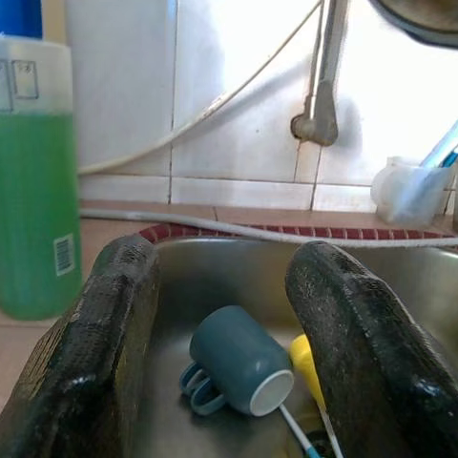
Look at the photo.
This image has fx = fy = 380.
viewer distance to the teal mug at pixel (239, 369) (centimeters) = 37.1
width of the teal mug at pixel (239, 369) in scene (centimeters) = 10.6
